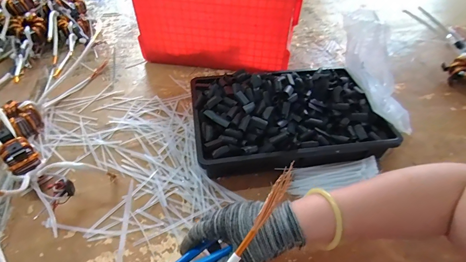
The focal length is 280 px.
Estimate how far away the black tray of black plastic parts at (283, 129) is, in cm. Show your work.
Opposite edges: (197, 159), (401, 135)
True span ≈ 41.2 cm
Apparent span = √((401 - 197)² + (159 - 135)²) = 205 px
Depth = focal length · true span / apparent span = 280 · 41.2 / 205 = 56.3 cm
